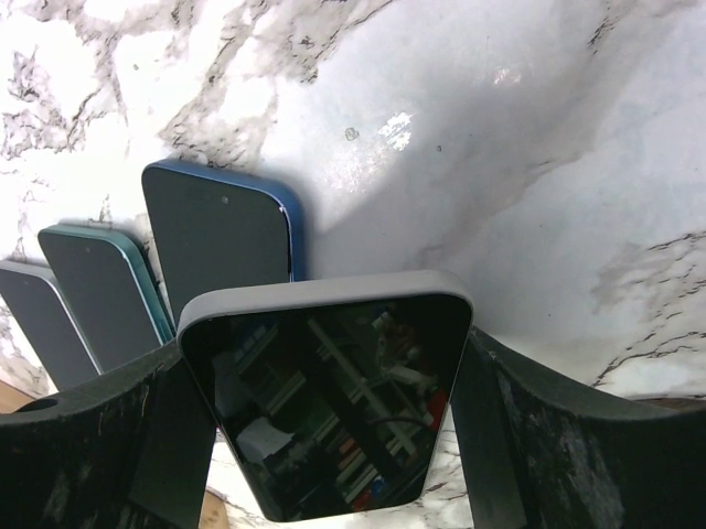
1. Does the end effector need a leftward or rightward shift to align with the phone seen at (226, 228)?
left
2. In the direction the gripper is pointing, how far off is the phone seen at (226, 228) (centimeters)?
3.5
